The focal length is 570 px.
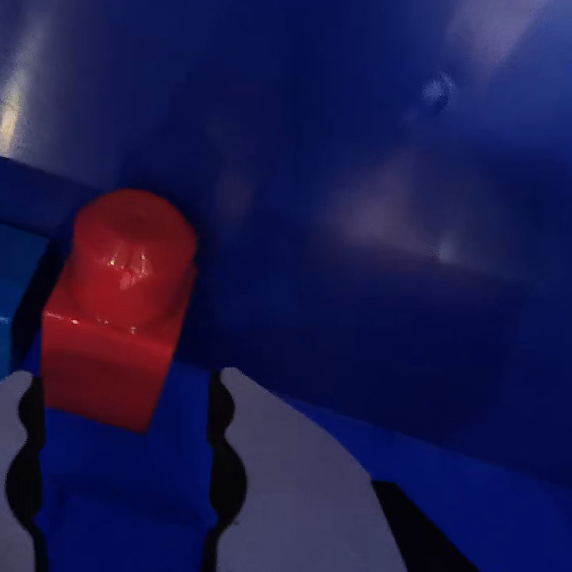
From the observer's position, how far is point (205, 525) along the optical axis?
0.15 m

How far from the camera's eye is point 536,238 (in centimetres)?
14.6

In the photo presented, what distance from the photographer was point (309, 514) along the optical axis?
0.276 ft

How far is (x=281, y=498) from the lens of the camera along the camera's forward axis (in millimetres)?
87

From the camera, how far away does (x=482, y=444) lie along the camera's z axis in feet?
0.63

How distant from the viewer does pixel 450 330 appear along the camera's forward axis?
163 millimetres
